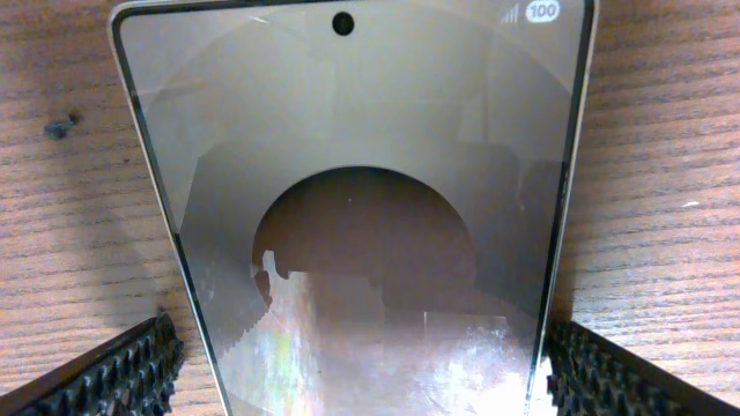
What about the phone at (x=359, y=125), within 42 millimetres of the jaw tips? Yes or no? no
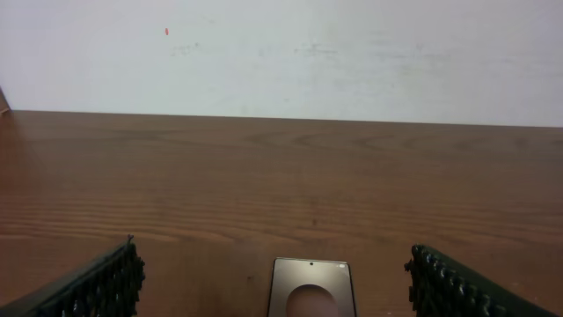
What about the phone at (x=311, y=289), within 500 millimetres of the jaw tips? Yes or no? yes
